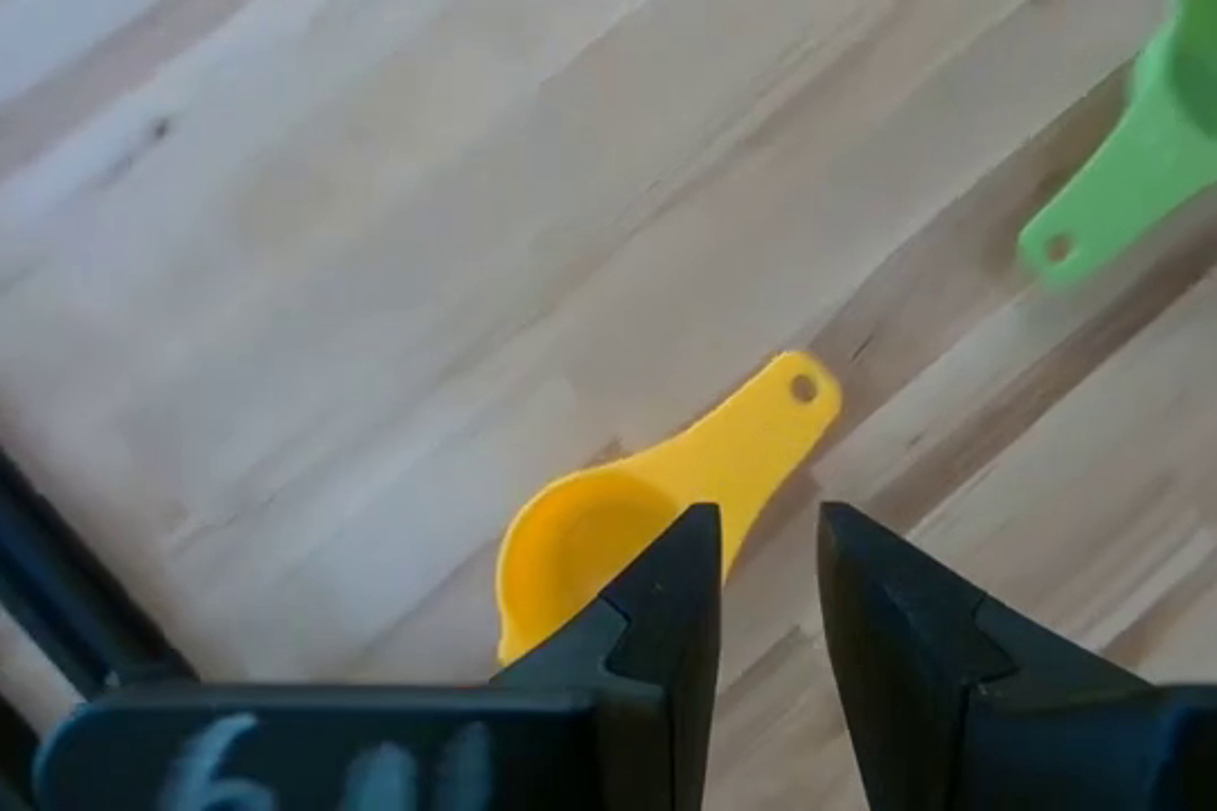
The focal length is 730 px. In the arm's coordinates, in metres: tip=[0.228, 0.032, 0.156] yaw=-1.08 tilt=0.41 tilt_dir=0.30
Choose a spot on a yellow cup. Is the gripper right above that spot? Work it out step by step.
Yellow cup: at (641, 508)
Spot straight below the gripper: (710, 489)
Offset right in the picture ≈ -0.023 m
Offset up in the picture ≈ -0.006 m
Picture right, in the arm's axes = (cos(yaw), sin(yaw)) = (cos(-1.08), sin(-1.08)) = (0.471, -0.882)
Picture up, in the arm's axes = (-sin(yaw), cos(yaw)) = (0.882, 0.471)
Move = offset right * picture right + offset up * picture up = -0.023 * (0.471, -0.882) + (-0.006) * (0.882, 0.471) = (-0.016, 0.017) m
New position = tip + move = (0.228, 0.032) + (-0.016, 0.017) = (0.212, 0.049) m
Distance to move = sqrt((-0.016)^2 + 0.017^2) = 0.023 m
Lined up (within 0.02 m)? 0.023 >= 0.02, so no
